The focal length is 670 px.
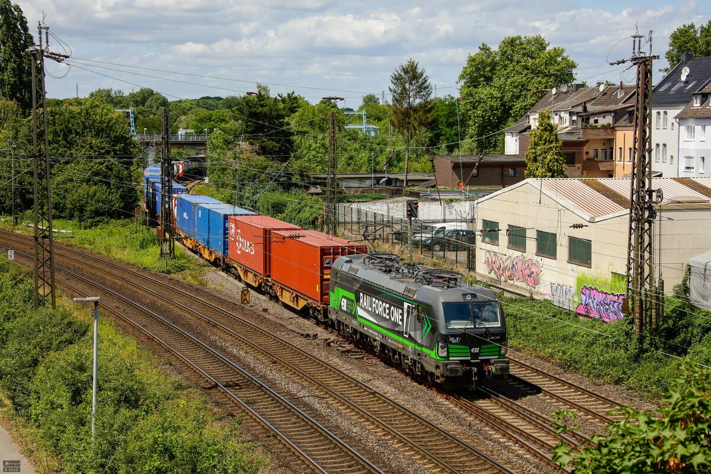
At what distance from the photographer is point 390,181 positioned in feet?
242

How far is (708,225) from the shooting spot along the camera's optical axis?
2708cm

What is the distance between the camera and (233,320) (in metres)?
29.0

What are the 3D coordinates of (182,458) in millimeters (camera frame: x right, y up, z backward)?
(-3326, -4273, -12969)

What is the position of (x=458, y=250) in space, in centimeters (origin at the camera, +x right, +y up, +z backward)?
(579, -78, -3794)

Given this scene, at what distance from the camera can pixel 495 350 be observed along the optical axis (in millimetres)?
18531

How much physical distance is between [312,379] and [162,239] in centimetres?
2706

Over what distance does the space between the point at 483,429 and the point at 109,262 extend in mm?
33484

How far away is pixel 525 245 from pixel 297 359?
47.6 ft

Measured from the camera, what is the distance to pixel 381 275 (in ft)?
71.6

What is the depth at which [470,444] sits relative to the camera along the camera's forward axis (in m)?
15.6

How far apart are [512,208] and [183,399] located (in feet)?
67.7

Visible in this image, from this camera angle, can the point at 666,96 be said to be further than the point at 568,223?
Yes

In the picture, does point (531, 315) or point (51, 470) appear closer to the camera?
point (51, 470)

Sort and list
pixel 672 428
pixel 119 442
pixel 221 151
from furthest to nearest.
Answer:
pixel 221 151, pixel 119 442, pixel 672 428

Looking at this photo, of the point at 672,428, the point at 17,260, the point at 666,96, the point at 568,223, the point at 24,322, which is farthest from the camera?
the point at 666,96

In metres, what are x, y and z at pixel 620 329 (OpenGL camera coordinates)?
(8.63, -3.02, -21.92)

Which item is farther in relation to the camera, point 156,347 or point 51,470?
point 156,347

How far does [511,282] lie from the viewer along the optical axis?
33.7 m

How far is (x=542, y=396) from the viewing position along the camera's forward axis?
760 inches

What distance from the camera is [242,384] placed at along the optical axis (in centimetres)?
2059

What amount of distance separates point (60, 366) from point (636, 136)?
1807cm

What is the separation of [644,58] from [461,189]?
40.3m
